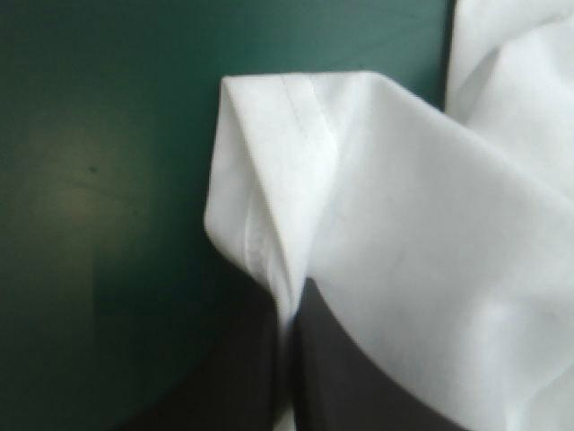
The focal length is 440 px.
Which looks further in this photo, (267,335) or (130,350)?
(130,350)

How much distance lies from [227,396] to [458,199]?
0.256 ft

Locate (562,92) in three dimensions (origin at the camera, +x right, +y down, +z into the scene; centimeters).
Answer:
(7.1, -2.6, 11.3)

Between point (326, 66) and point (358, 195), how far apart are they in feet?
0.112

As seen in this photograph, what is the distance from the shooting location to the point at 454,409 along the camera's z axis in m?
0.121

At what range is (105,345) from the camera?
4.88 inches

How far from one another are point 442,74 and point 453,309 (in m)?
0.061

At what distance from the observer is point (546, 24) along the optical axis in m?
0.112

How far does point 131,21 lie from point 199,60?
0.019 m

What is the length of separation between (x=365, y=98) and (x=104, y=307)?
0.294 feet

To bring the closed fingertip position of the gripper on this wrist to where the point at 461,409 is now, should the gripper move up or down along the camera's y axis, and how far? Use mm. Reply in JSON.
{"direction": "down", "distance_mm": 27}

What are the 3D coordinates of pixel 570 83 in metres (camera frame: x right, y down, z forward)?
(0.073, -0.028, 0.114)

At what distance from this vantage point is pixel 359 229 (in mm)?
119

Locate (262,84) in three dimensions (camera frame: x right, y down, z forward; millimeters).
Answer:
(-5, -27, 112)

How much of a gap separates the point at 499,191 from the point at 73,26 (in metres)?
0.113

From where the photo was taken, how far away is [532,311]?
0.391 ft

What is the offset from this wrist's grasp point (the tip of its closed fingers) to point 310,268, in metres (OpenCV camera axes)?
(0.006, -0.011, -0.001)

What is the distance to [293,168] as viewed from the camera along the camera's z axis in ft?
0.368

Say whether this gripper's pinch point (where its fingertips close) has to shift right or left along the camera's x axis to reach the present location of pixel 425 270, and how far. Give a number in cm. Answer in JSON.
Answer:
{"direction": "right", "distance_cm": 3.6}

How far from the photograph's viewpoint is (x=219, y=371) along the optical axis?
7.5 centimetres

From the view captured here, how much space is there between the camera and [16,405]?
0.126 metres

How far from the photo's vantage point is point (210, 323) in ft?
0.407

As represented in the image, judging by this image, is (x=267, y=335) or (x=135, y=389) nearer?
(x=267, y=335)

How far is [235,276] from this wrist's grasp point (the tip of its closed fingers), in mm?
17
